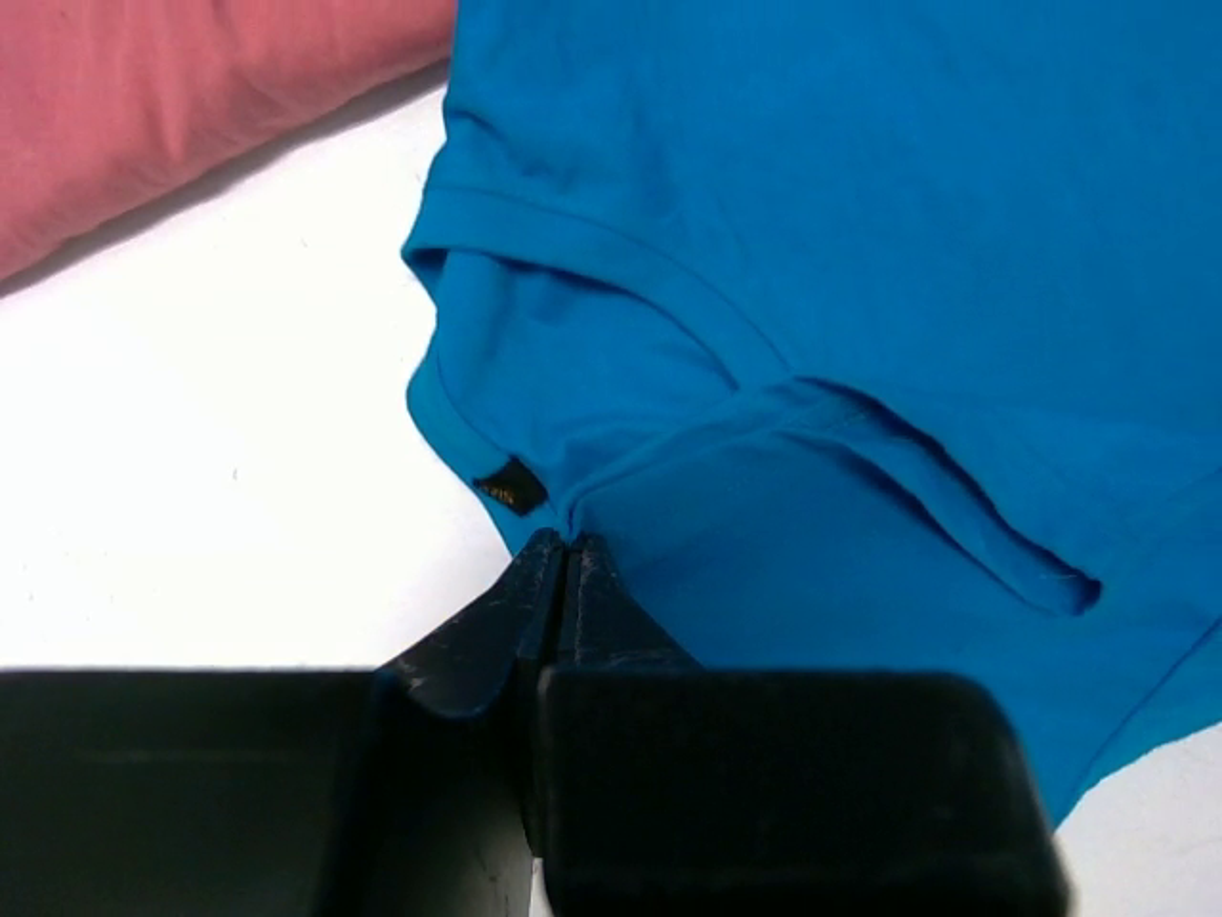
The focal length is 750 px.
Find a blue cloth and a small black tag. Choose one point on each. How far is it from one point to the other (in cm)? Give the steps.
Blue cloth: at (829, 295), depth ≈ 21.6 cm
Small black tag: at (516, 486), depth ≈ 21.6 cm
Offset in the image plane ≈ 10.6 cm
Depth offset = 21.6 − 21.6 = 0.0 cm
Straight-line distance = √(offset in the image plane² + depth offset²) = √(10.6² + 0.0²) = 10.6 cm
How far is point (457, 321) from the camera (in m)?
0.21
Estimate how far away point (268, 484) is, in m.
0.26
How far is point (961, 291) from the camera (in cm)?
21.3
